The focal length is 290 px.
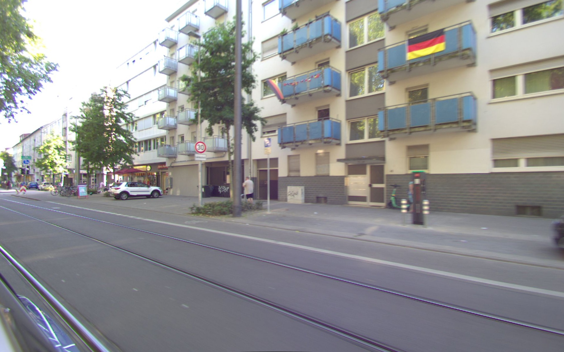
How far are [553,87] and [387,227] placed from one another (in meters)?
8.45

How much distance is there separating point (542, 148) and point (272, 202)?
45.6ft

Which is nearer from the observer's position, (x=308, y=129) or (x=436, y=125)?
(x=436, y=125)

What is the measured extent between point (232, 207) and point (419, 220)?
8023mm

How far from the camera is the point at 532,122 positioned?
11.1 meters

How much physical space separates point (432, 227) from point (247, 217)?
275 inches

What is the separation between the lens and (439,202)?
1309cm

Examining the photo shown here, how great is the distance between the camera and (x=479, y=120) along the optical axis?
1225 cm

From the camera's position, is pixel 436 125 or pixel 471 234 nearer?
pixel 471 234

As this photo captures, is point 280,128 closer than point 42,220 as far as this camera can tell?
No

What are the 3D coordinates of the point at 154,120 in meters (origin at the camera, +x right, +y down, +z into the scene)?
(-13.96, -6.00, 33.20)

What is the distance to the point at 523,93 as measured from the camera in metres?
11.4

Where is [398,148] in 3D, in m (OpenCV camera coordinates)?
(5.98, -1.26, 14.47)

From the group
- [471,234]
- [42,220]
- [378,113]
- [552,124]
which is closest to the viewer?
[471,234]

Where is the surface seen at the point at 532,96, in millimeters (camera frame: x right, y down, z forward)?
(9655, -2881, 11106)

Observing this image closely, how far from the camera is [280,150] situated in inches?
776

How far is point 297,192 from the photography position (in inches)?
717

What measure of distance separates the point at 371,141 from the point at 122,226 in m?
12.1

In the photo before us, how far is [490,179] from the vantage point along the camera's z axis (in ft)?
39.1

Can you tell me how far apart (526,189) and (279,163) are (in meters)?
12.8

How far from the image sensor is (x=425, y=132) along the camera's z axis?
13143 millimetres

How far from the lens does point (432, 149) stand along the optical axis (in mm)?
13487

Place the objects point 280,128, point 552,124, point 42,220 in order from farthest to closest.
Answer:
point 280,128 > point 42,220 > point 552,124
